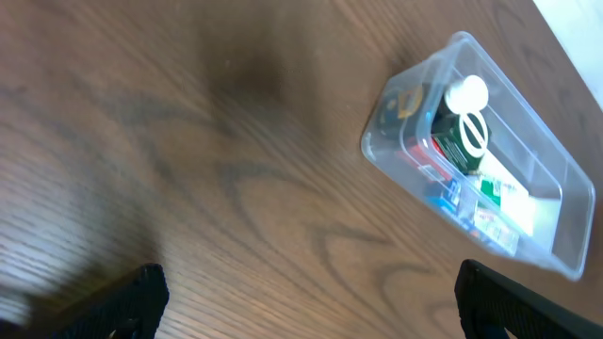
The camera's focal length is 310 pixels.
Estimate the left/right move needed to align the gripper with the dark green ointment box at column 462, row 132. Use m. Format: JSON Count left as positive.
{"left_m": -0.164}
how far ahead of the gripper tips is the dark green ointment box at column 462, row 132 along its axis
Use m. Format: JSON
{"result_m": 0.231}
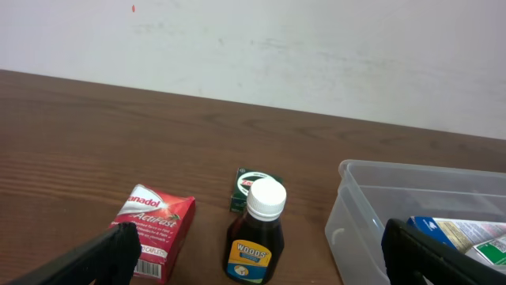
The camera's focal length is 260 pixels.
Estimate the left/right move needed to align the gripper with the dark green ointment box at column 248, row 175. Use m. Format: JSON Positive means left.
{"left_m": 0.009}
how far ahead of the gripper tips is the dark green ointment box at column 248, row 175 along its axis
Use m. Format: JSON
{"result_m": 0.220}
